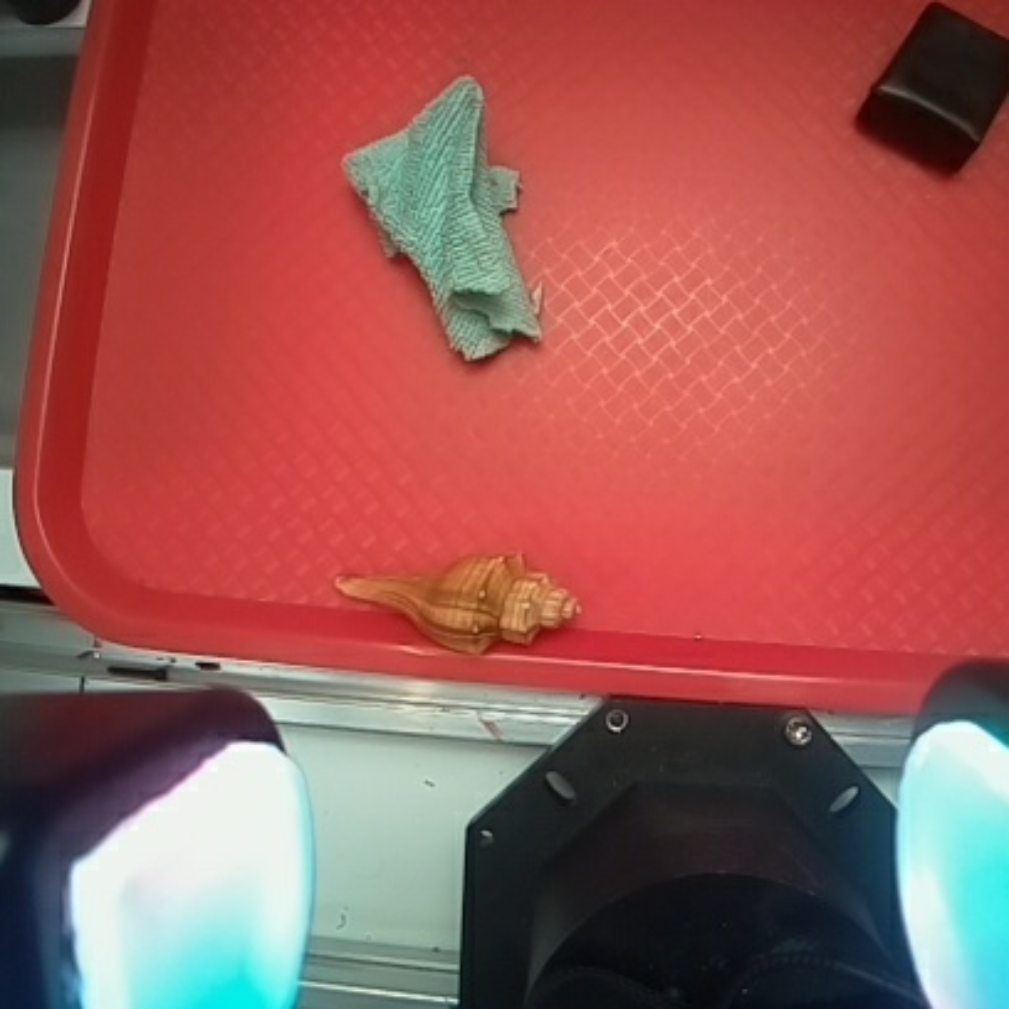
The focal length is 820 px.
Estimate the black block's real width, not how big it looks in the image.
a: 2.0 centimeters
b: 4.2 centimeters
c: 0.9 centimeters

b

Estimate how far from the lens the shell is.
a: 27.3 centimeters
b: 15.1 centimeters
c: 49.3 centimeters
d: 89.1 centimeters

a

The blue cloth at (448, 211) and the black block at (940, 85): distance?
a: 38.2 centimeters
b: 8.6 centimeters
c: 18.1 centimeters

c

